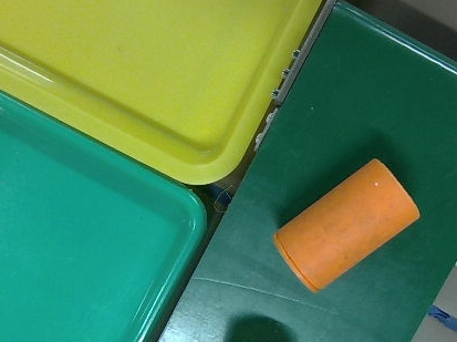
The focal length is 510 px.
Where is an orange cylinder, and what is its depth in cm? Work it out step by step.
Position in the image: (367, 209)
Edges: (290, 267), (401, 184)
Apparent size = √((401 - 290)² + (267 - 184)²) = 139 px
True size ≈ 8.3 cm
Depth = focal length · true size / apparent size = 510 · 8.3 / 139 = 30.5 cm
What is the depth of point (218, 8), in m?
0.39
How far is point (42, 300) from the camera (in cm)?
41.1
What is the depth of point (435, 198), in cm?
33.4
